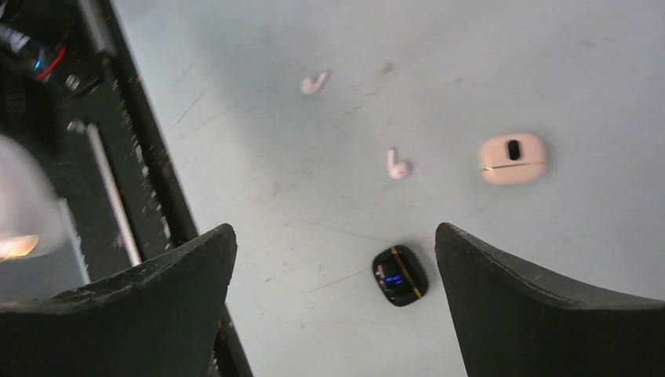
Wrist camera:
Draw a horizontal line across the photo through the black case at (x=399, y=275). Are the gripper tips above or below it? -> above
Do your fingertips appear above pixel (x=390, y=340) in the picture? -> yes
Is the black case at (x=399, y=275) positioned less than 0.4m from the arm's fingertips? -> yes
